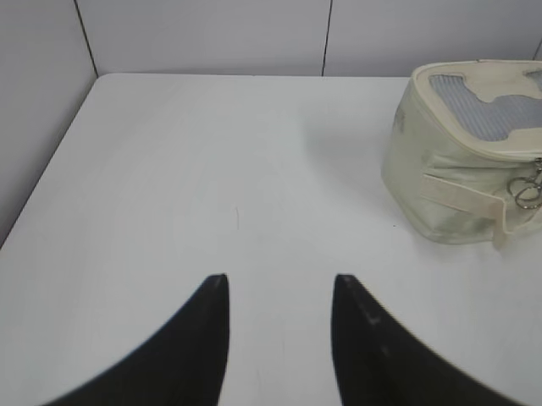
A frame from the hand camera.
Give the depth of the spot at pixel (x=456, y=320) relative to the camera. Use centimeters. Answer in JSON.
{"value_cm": 40.6}
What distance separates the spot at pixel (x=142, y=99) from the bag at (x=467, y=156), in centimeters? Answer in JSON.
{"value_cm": 49.0}
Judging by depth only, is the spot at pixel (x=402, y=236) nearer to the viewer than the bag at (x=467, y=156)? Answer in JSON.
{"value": false}
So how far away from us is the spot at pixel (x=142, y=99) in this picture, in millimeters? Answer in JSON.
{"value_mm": 668}
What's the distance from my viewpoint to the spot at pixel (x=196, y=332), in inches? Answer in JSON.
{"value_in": 3.4}
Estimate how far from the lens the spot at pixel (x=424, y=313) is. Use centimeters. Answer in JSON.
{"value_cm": 41.0}
